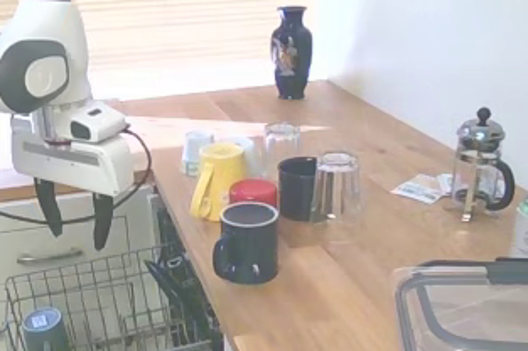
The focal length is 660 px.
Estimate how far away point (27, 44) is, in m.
0.763
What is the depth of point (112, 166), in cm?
86.0
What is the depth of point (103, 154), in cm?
85.5
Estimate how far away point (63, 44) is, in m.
0.821
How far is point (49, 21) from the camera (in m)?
0.804
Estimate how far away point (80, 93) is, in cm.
86.3
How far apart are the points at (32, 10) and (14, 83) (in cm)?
10.7
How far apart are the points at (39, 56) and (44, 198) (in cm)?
27.0
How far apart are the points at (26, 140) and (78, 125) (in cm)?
13.0
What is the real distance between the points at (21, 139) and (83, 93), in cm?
13.6
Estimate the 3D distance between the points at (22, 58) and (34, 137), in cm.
19.0
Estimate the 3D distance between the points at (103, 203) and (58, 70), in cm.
20.7
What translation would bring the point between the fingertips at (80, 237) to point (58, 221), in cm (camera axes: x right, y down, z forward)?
-3.5, -2.2, 1.4
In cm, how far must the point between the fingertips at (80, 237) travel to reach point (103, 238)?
5.0
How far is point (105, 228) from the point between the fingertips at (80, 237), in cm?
5.8
